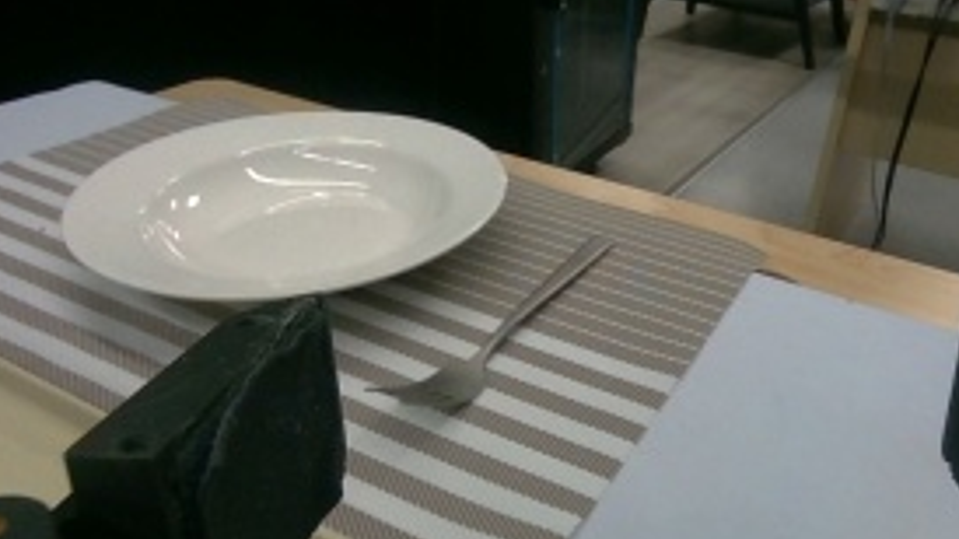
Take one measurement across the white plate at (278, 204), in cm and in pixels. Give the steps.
True span ≈ 20.7 cm
Edges: (64, 234), (505, 175)
Span in the image = √((505 - 64)² + (234 - 175)²) = 445 px
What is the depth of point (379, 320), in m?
0.357
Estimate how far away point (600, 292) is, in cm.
38.8
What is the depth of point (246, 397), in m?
0.075
